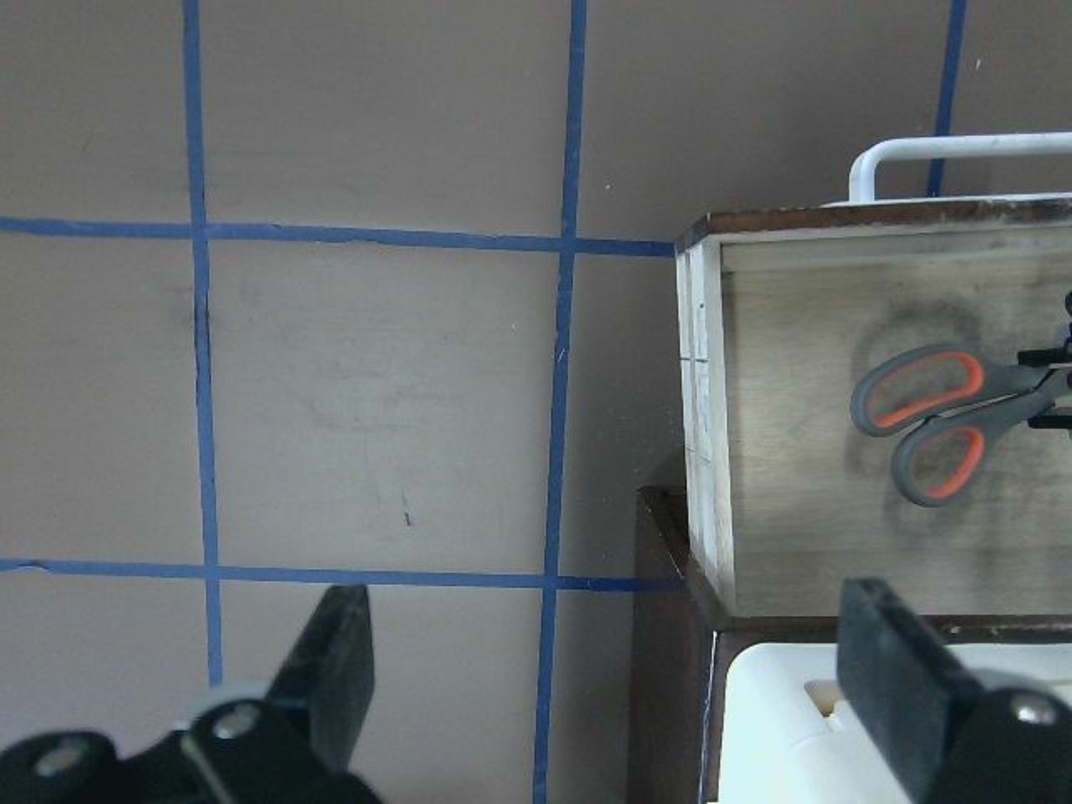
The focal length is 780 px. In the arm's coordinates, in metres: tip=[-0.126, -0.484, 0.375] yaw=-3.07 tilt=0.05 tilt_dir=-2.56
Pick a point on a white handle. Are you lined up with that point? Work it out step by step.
White handle: at (984, 143)
Spot straight below the gripper: (554, 357)
Offset right in the picture ≈ 0.204 m
Offset up in the picture ≈ 0.116 m
Picture right, in the arm's axes = (cos(yaw), sin(yaw)) = (cos(-3.07), sin(-3.07)) = (-0.997, -0.072)
Picture up, in the arm's axes = (-sin(yaw), cos(yaw)) = (0.072, -0.997)
Move = offset right * picture right + offset up * picture up = 0.204 * (-0.997, -0.072) + 0.116 * (0.072, -0.997) = (-0.195, -0.130) m
New position = tip + move = (-0.126, -0.484) + (-0.195, -0.130) = (-0.321, -0.614) m
Length of the move = sqrt((-0.195)^2 + (-0.130)^2) = 0.234 m
Lined up (within 0.02 m)? 0.234 >= 0.02, so no
